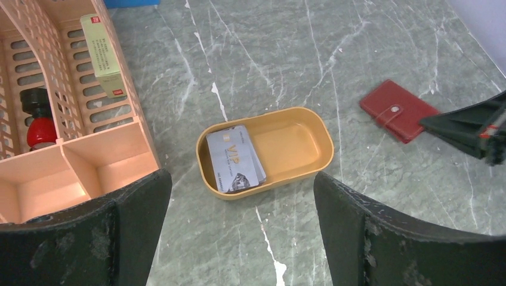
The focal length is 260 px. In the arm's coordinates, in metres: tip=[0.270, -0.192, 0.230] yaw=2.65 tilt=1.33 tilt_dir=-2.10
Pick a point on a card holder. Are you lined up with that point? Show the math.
Card holder: pixel (394, 107)
Spot straight below the gripper: (222, 225)
Error right in the picture ≈ 0.272 m
Error up in the picture ≈ 0.189 m
Picture right, in the arm's axes = (cos(yaw), sin(yaw)) = (cos(2.65), sin(2.65)) = (-0.882, 0.472)
Picture up, in the arm's axes = (-sin(yaw), cos(yaw)) = (-0.472, -0.882)
Move = error right * picture right + error up * picture up = 0.272 * (-0.882, 0.472) + 0.189 * (-0.472, -0.882) = (-0.329, -0.038) m
New position = tip + move = (0.270, -0.192) + (-0.329, -0.038) = (-0.059, -0.230) m
Length of the move = sqrt((-0.329)^2 + (-0.038)^2) = 0.331 m
Lined up (within 0.02 m)? 0.331 >= 0.02, so no
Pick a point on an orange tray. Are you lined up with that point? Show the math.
Orange tray: pixel (289, 133)
Spot straight below the gripper: (222, 225)
Error right in the picture ≈ 0.098 m
Error up in the picture ≈ 0.142 m
Picture right, in the arm's axes = (cos(yaw), sin(yaw)) = (cos(2.65), sin(2.65)) = (-0.882, 0.472)
Picture up, in the arm's axes = (-sin(yaw), cos(yaw)) = (-0.472, -0.882)
Move = error right * picture right + error up * picture up = 0.098 * (-0.882, 0.472) + 0.142 * (-0.472, -0.882) = (-0.153, -0.079) m
New position = tip + move = (0.270, -0.192) + (-0.153, -0.079) = (0.117, -0.271) m
Length of the move = sqrt((-0.153)^2 + (-0.079)^2) = 0.172 m
Lined up (within 0.02 m)? 0.172 >= 0.02, so no
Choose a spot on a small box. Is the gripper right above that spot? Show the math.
Small box: pixel (104, 61)
Spot straight below the gripper: (222, 225)
Error right in the picture ≈ -0.175 m
Error up in the picture ≈ 0.201 m
Picture right, in the arm's axes = (cos(yaw), sin(yaw)) = (cos(2.65), sin(2.65)) = (-0.882, 0.472)
Picture up, in the arm's axes = (-sin(yaw), cos(yaw)) = (-0.472, -0.882)
Move = error right * picture right + error up * picture up = -0.175 * (-0.882, 0.472) + 0.201 * (-0.472, -0.882) = (0.059, -0.260) m
New position = tip + move = (0.270, -0.192) + (0.059, -0.260) = (0.329, -0.452) m
Length of the move = sqrt(0.059^2 + (-0.260)^2) = 0.267 m
Lined up (within 0.02 m)? 0.267 >= 0.02, so no
